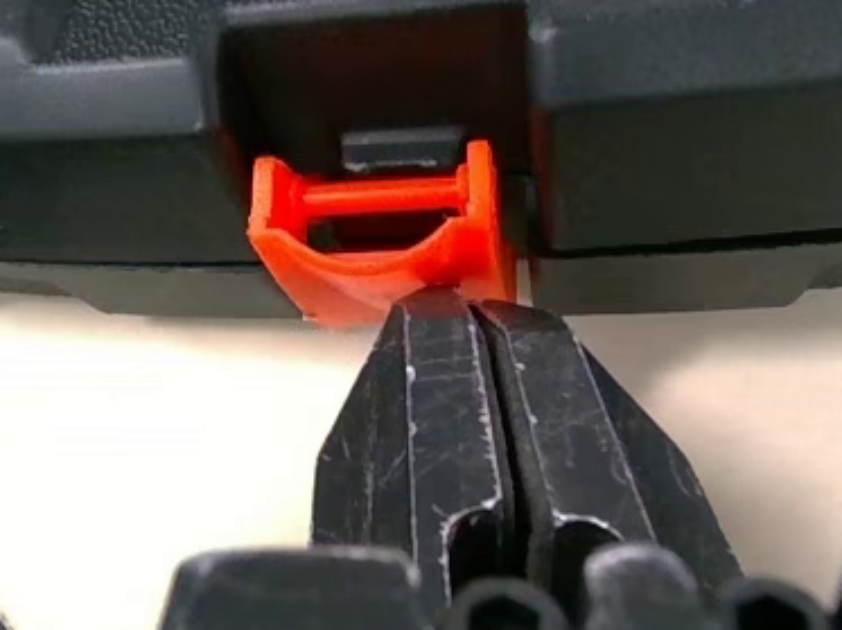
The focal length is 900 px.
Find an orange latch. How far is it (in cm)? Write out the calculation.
Location: (337, 287)
Edges: (254, 245), (497, 227)
Size in pixels = √((497 - 254)² + (245 - 227)²) = 244 px
True size ≈ 2.7 cm
Distance from the camera = focal length · true size / size in pixels = 900 · 2.7 / 244 = 10.0 cm
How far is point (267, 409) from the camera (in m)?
0.147
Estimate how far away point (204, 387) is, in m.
0.151
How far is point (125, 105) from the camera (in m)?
0.098
